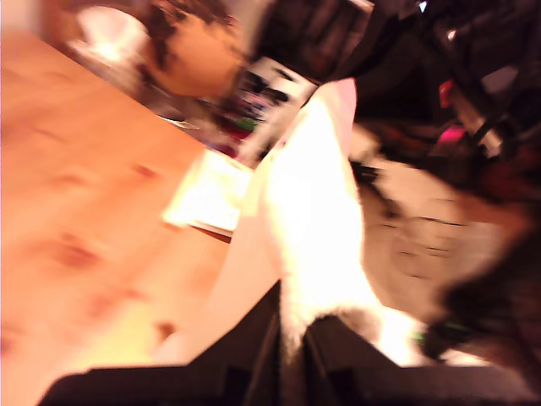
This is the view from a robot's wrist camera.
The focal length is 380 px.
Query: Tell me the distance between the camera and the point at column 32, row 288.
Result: It's 0.434 m away.
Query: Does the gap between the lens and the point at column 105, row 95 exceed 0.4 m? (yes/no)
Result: Yes
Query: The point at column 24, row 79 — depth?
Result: About 0.651 m from the camera.
